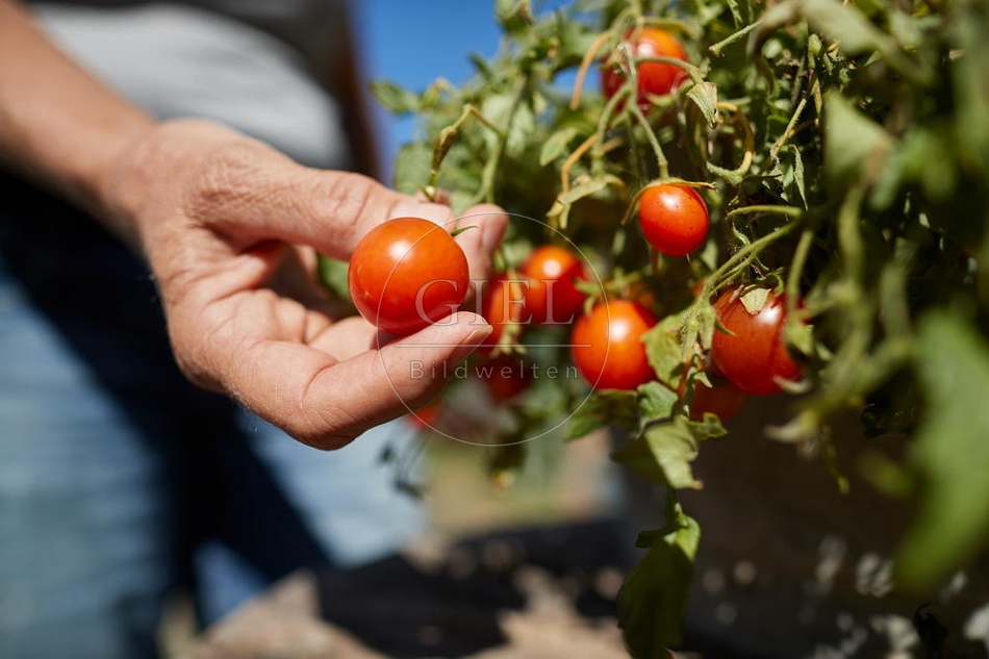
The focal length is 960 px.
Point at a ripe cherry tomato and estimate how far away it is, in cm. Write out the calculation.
Location: (407, 275)
Opposite edges: (351, 293), (465, 256)
Span in the image = sqrt((465 - 351)^2 + (293 - 256)^2) = 120 px
Physical span ≈ 3.1 cm
Depth = focal length * physical span / span in the image = 960 * 3.1 / 120 = 24.8 cm
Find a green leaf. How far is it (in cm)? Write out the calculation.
Location: (659, 590)
Opposite edges: (637, 658), (682, 512)
Span in the image = sqrt((682 - 637)^2 + (658 - 512)^2) = 153 px
Physical span ≈ 3.8 cm
Depth = focal length * physical span / span in the image = 960 * 3.8 / 153 = 23.8 cm
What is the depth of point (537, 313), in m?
0.307
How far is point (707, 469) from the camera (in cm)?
34.3
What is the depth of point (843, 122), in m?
0.178
